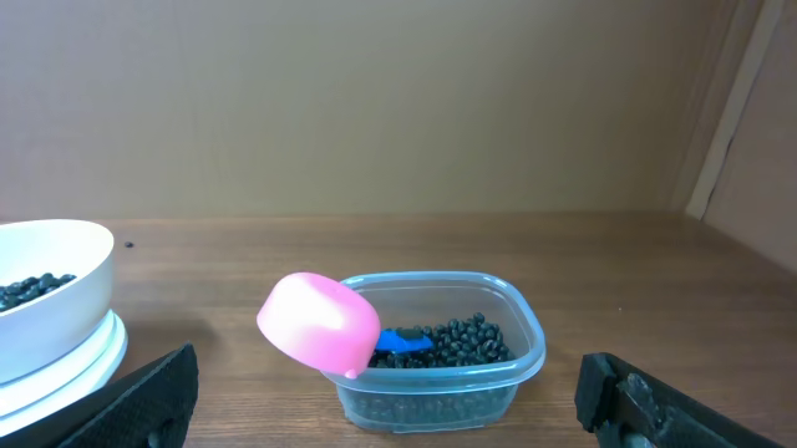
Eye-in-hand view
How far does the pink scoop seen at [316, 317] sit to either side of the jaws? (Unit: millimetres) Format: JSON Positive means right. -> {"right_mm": -42}
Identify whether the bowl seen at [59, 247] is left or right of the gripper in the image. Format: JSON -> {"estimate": "left"}
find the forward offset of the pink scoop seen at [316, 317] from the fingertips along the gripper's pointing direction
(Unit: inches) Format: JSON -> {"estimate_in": 4.1}
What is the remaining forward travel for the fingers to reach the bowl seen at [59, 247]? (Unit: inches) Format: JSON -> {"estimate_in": 9.9}
